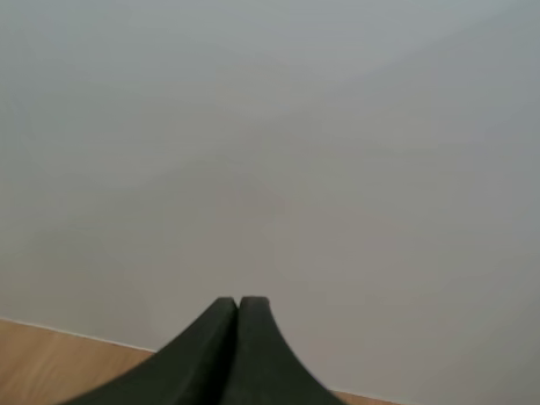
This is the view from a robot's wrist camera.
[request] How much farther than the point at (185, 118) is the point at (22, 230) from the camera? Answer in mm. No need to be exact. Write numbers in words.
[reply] seventy-two millimetres
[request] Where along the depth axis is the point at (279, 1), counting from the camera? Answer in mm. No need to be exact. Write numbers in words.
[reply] three hundred thirty-seven millimetres
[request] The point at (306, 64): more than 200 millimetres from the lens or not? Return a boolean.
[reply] true
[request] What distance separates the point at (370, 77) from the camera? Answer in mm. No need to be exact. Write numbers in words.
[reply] three hundred fifty millimetres
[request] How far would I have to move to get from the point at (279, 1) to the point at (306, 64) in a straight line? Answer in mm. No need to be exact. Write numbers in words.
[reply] fifty-one millimetres
